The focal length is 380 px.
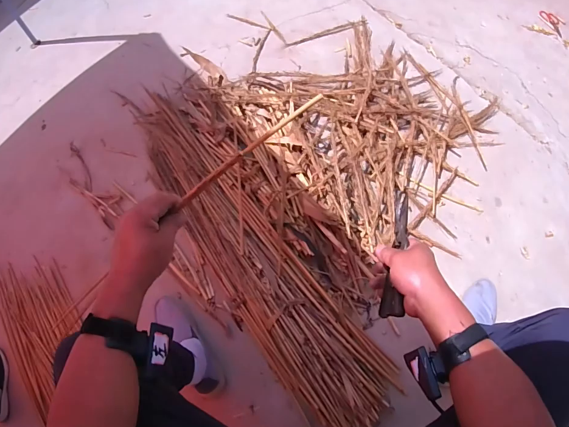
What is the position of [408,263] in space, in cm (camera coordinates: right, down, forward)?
(15.9, 6.3, 46.0)

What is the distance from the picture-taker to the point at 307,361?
752mm

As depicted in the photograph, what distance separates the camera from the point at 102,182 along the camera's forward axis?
1.102m

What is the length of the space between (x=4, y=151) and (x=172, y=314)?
113.1cm

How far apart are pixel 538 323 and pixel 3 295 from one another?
55.33 inches

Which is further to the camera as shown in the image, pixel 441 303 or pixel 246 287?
pixel 246 287

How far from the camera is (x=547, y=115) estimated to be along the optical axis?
1022 millimetres

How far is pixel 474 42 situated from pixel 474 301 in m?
1.008

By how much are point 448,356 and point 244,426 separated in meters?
0.586

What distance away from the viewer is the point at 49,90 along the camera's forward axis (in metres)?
1.335

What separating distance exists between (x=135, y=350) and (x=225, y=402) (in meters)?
0.501

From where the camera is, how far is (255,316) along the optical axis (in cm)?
82.8

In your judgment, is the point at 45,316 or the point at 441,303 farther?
the point at 45,316

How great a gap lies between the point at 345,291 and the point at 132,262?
56.6 cm

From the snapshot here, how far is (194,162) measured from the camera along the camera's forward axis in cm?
100.9

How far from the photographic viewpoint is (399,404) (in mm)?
735

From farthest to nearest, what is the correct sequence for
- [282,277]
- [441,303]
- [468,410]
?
[282,277] > [441,303] > [468,410]

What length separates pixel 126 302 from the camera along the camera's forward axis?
40.0cm

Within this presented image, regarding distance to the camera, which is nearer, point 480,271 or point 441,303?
point 441,303

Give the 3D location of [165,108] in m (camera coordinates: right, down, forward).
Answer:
(-0.374, -0.334, 1.108)

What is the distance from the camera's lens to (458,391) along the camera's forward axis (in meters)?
0.351

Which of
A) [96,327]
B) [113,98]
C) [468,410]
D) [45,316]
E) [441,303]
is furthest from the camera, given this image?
[113,98]

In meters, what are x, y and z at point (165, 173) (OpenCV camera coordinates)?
(-0.342, -0.118, 1.042)
